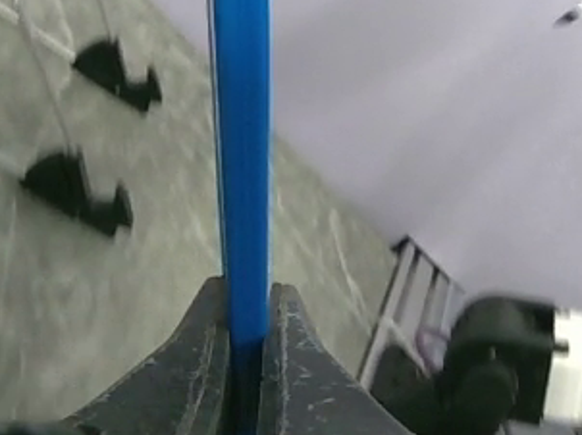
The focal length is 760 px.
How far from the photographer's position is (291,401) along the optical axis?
0.087m

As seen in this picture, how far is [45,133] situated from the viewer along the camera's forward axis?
1.691ft

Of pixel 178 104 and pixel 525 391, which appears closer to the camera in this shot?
pixel 525 391

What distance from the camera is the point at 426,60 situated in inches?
29.23

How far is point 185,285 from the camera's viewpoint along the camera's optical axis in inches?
20.56

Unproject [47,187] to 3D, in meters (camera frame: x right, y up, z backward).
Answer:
(-0.151, 0.019, -0.468)

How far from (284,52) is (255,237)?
2.290 ft

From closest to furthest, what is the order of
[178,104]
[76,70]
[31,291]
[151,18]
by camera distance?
[31,291] < [76,70] < [178,104] < [151,18]

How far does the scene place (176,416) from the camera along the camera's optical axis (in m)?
0.082

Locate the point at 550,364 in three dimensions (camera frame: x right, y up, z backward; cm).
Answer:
(16.4, -9.3, -47.8)

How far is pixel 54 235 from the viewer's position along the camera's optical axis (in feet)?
1.519

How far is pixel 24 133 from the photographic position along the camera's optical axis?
500 millimetres

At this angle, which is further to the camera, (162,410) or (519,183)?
(519,183)

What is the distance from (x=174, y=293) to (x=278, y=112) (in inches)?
13.23

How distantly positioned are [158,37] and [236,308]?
0.648 metres

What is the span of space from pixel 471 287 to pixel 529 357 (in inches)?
13.87

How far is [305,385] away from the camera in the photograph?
0.092m

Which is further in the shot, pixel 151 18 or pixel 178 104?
pixel 151 18

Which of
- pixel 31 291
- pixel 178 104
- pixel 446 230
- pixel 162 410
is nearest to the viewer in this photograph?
pixel 162 410

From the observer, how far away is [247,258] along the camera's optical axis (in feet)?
0.332

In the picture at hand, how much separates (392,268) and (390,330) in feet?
0.339

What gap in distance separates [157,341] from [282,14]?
411 millimetres

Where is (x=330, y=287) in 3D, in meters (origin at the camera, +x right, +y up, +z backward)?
(0.034, -0.061, -0.654)
